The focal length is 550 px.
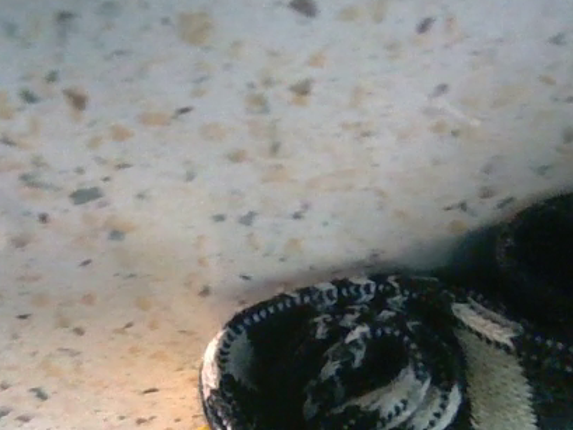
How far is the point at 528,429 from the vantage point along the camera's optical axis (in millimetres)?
83

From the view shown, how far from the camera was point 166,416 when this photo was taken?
10.3 cm

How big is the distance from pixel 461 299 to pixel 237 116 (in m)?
0.04

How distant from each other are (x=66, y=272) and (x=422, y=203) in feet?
0.17

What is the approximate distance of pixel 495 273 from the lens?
86 mm

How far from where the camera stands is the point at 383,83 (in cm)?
6.5

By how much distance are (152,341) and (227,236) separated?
25mm

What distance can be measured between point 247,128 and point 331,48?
0.01 meters

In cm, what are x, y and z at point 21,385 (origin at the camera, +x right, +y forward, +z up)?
(-4.5, 9.1, -2.9)

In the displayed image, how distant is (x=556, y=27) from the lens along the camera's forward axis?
6.4 centimetres

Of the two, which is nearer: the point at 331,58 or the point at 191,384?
the point at 331,58

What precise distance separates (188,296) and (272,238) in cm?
1.7

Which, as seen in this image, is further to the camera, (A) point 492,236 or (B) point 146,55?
(A) point 492,236

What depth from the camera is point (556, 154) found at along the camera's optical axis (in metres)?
0.07

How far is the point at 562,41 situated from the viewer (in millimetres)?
65

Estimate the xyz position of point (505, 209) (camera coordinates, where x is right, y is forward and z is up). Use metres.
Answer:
(0.032, 0.081, 0.001)

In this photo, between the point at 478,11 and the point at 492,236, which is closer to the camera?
the point at 478,11

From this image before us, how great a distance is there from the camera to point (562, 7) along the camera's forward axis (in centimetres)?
6.2

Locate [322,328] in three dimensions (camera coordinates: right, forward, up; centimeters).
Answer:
(0.5, 7.9, -1.7)

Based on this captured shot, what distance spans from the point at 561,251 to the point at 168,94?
0.193 feet

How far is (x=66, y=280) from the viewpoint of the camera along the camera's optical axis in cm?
7.8
